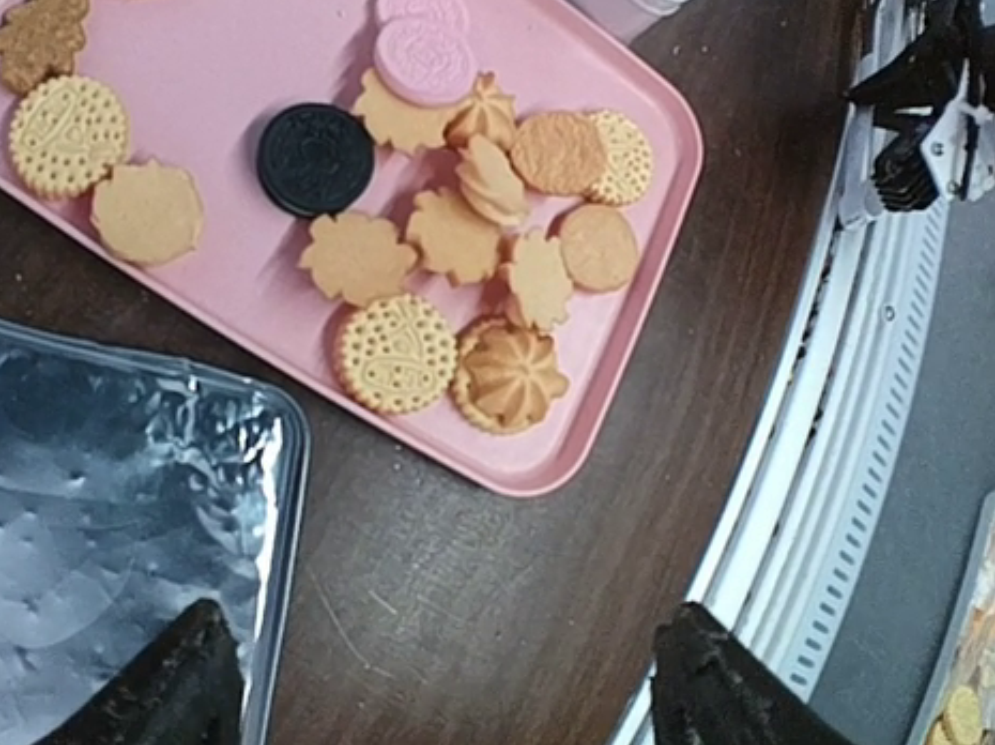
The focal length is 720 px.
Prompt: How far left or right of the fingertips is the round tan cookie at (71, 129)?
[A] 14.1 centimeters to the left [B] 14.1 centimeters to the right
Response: A

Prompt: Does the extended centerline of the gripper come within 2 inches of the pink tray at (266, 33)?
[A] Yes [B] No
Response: B

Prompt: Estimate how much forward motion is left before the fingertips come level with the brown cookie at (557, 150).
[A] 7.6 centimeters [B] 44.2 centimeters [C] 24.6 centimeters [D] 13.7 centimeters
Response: C

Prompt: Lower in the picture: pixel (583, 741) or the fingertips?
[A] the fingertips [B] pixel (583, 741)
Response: B

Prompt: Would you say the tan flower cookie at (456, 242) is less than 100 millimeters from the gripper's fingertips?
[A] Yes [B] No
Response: B

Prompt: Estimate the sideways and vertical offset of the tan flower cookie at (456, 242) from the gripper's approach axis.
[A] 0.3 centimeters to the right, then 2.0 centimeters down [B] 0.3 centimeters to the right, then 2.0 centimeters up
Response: A

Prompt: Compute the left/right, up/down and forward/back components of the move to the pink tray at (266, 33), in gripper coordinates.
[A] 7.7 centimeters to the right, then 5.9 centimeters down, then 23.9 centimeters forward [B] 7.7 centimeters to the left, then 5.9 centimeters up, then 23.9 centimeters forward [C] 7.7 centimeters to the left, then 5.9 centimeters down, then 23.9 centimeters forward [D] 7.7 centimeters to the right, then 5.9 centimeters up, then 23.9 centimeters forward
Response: B

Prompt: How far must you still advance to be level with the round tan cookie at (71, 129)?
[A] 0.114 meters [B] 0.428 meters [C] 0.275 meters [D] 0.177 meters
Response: D

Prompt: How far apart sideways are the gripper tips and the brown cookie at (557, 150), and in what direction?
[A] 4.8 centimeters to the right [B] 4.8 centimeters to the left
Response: A

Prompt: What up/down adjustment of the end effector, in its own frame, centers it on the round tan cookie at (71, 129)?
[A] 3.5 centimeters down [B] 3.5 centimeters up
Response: B

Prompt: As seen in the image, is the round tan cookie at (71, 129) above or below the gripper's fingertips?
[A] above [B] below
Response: A

